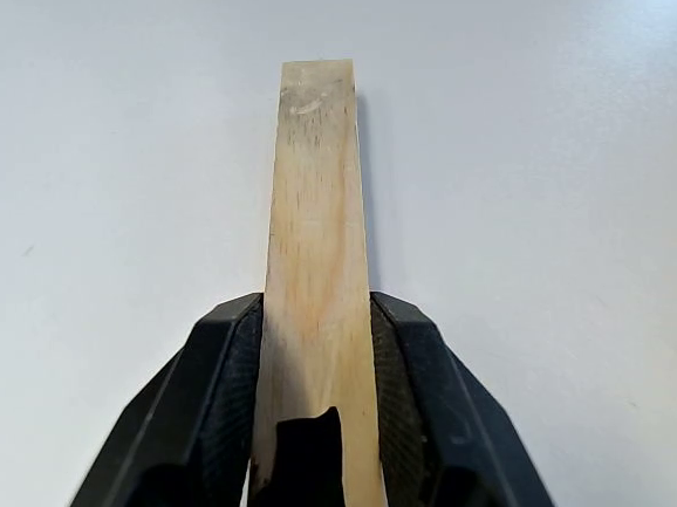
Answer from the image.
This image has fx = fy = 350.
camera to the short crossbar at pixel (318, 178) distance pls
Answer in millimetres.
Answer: The camera is 114 mm from the short crossbar at pixel (318, 178).
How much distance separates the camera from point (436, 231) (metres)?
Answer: The depth is 0.126 m.
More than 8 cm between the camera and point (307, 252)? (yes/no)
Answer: yes
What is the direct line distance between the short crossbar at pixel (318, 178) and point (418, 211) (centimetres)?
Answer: Close to 4.0 cm.
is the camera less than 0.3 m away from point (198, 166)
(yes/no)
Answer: yes
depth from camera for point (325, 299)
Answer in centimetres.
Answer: That's 9.5 cm.
